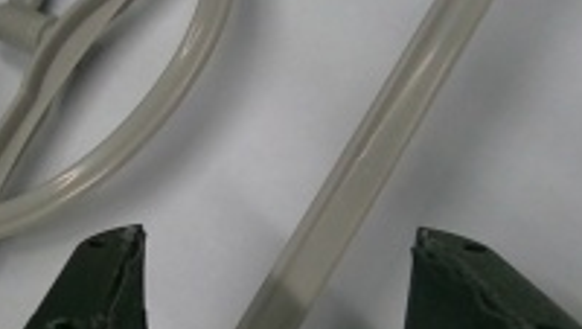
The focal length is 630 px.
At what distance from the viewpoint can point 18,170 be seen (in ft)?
0.573

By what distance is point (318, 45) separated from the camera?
0.563ft

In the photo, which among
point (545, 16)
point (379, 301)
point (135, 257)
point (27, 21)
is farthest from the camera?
point (27, 21)

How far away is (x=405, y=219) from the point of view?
0.144 m

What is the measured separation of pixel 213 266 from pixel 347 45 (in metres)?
0.067

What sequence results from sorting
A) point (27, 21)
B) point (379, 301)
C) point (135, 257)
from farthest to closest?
point (27, 21) → point (379, 301) → point (135, 257)

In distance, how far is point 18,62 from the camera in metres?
0.194

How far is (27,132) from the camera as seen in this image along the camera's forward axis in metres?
0.172

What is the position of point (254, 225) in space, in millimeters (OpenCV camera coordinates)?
(-9, 15, 151)

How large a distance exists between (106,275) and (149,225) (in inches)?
3.02

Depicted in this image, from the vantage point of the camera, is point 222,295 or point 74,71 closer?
point 222,295

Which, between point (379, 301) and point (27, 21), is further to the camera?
point (27, 21)

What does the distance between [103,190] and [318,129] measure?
5.9cm

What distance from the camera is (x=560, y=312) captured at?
0.245 ft

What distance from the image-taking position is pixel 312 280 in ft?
0.394

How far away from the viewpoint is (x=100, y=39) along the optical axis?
19.0cm

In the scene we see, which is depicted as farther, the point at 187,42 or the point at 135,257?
the point at 187,42

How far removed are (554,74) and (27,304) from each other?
0.453ft

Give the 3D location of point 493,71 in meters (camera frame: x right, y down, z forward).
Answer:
(0.046, -0.021, 0.157)

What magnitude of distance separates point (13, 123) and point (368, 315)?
0.110 m

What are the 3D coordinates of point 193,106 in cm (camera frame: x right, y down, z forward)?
(-2.7, -1.6, 17.1)

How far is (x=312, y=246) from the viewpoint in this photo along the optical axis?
4.79 inches
